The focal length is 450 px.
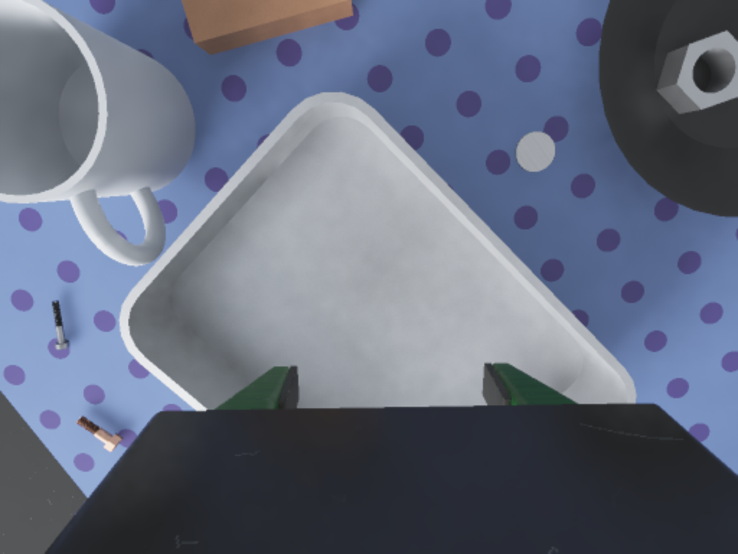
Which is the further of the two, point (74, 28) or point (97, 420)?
point (97, 420)

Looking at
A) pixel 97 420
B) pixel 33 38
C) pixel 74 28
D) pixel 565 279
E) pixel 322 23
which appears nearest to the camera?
pixel 74 28

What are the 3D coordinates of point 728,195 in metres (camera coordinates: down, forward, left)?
(-0.044, 0.243, -0.192)

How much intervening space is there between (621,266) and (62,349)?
1.131ft

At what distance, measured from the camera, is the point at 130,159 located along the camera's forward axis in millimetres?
198

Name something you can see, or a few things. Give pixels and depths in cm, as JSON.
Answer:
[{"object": "bin", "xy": [352, 283], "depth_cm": 26.9}, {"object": "coin", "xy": [535, 152], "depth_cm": 25.3}, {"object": "nut", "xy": [719, 67], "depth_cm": 23.4}, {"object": "mug", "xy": [68, 116], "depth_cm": 24.9}, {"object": "bolt", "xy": [59, 326], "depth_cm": 27.5}]

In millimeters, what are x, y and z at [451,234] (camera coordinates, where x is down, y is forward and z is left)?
(-25, 262, -48)

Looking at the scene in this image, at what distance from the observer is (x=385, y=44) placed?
244 mm

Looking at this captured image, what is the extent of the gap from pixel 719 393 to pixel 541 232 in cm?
15.7

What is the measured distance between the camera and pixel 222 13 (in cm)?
22.1

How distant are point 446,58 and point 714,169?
15.7 centimetres

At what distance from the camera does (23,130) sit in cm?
22.4

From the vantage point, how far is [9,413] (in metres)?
1.248

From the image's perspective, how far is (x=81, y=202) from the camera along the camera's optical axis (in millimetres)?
188

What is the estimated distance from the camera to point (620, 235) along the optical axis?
265 millimetres

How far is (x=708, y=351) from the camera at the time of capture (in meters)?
0.279

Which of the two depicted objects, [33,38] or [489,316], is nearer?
[33,38]

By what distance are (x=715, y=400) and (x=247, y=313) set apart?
0.975 feet
